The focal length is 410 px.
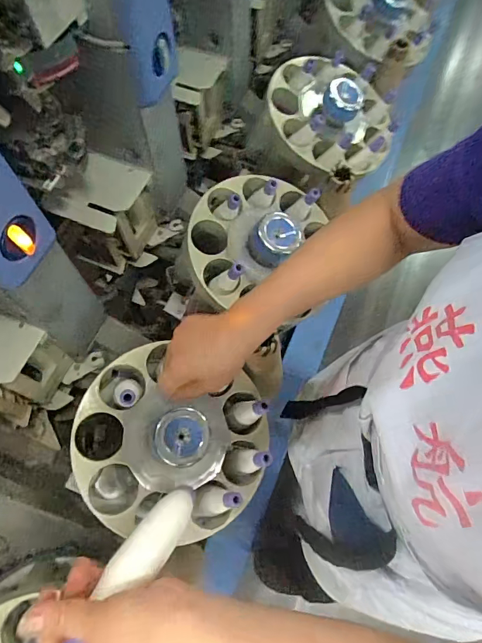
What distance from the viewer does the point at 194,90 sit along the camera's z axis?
826 mm

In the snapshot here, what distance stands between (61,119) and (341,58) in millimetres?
565

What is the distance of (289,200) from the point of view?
0.71 meters

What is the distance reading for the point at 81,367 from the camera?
73.4cm

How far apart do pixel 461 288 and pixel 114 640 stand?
1.087 feet

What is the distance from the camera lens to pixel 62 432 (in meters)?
0.81

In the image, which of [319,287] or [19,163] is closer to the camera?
[319,287]

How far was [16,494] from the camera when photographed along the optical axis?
0.65 metres

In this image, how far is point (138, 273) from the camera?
859 mm

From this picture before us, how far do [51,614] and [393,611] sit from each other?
15.31 inches

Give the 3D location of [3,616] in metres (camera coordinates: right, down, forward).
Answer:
(-0.253, 0.313, 0.441)

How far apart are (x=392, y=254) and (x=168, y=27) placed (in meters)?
0.68

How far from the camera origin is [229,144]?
1.00 metres

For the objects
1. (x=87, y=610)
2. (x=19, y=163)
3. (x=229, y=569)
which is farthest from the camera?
(x=229, y=569)

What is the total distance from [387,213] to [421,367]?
0.596 feet

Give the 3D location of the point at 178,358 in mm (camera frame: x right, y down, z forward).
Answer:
(-63, 37, 413)

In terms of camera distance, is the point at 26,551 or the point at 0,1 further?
the point at 26,551

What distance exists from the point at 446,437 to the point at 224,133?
0.89 m

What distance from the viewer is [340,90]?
731mm

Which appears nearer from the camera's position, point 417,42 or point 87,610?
point 87,610

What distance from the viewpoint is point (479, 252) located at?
0.28m

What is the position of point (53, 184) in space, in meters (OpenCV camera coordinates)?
(-0.284, -0.207, 0.627)

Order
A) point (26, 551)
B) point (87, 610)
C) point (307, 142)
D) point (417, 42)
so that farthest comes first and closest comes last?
1. point (417, 42)
2. point (307, 142)
3. point (26, 551)
4. point (87, 610)
